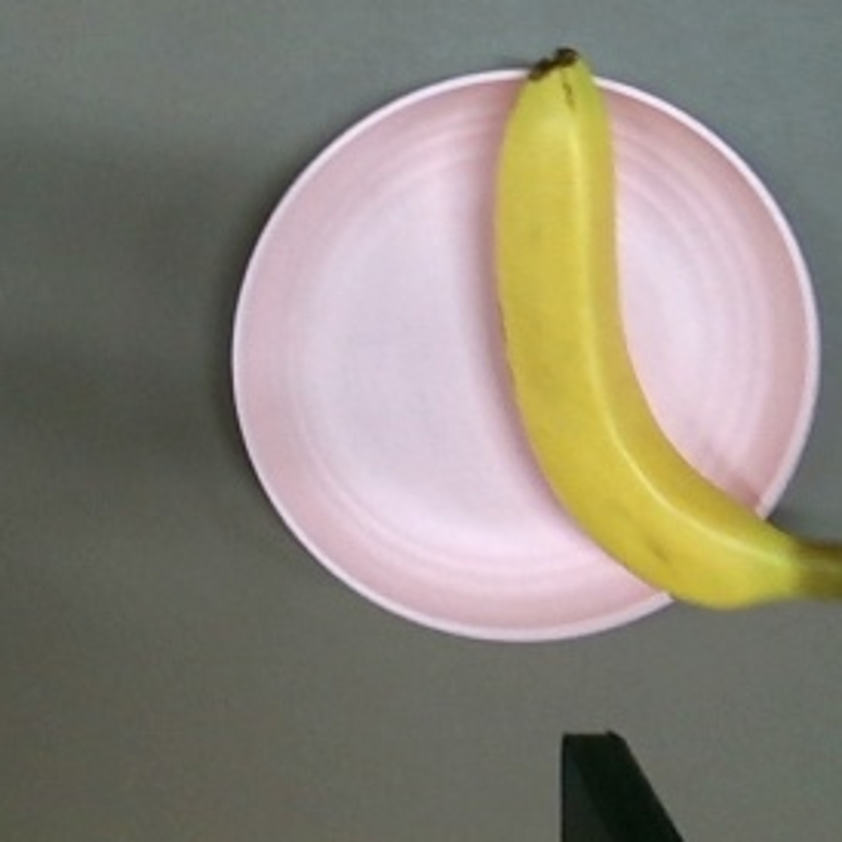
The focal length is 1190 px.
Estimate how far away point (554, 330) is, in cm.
38.3
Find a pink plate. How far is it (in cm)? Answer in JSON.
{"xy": [388, 450], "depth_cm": 42.5}
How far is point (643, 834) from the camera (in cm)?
12.1
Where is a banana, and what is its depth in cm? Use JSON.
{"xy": [628, 487], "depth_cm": 38.3}
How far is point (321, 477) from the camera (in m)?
0.424
